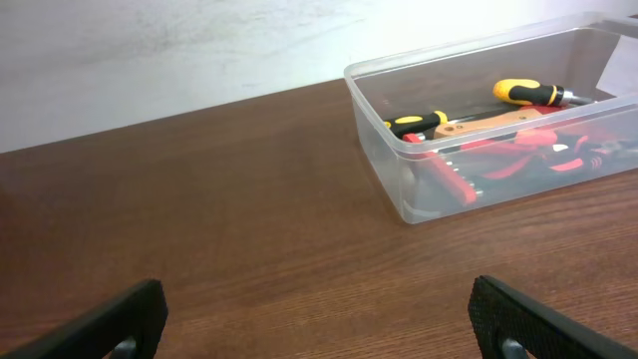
the surface at 115,330 observed depth (m): 0.073
the surface at 141,289 camera depth (m): 0.084
the surface at 571,221 range from camera (m): 0.281
